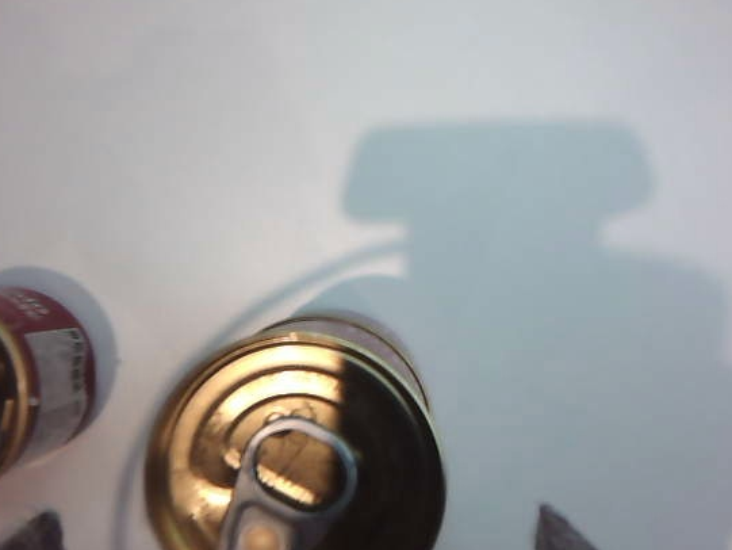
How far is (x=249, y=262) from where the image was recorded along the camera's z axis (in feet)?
0.60

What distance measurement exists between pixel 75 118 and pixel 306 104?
0.07 metres

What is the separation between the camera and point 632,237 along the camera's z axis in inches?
6.95

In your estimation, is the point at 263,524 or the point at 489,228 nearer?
the point at 263,524

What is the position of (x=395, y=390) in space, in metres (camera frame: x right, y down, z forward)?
(0.005, 0.021, 0.113)

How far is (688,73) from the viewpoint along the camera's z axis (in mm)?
174

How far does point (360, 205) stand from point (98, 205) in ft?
0.26

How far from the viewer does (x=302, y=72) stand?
0.18 m

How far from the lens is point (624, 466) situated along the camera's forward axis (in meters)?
0.18

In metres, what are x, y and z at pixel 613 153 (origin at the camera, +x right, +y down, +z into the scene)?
(0.070, -0.034, 0.176)

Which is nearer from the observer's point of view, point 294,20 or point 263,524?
point 263,524

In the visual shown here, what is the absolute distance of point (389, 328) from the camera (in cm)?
18.1

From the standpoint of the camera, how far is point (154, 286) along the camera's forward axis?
18.4 centimetres

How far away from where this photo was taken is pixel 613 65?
17.5cm

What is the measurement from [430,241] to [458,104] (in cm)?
4.0

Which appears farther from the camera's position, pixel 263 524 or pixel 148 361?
pixel 148 361

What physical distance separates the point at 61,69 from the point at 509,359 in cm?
15.8

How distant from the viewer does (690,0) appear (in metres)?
0.17

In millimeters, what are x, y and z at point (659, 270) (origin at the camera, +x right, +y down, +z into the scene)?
(83, -1, 176)
